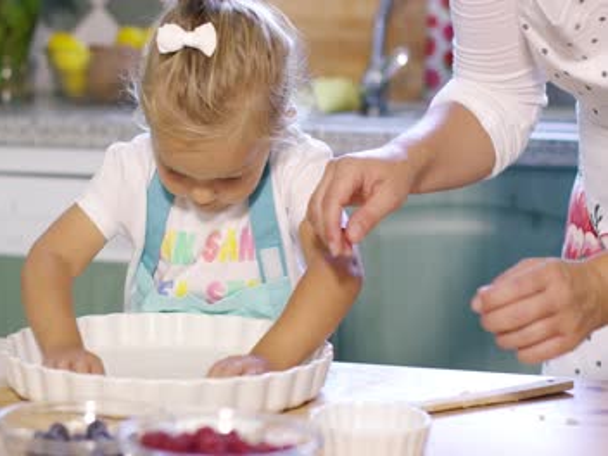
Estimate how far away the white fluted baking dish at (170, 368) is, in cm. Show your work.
Endpoints: (6, 349), (330, 366)
Actual size: about 32.3 cm
Size in pixels = sqrt((330 - 6)^2 + (366 - 349)^2) = 324 px
Focal length: about 1430 px
Distance = focal length * actual size / size in pixels = 1430 * 32.3 / 324 = 142.6 cm
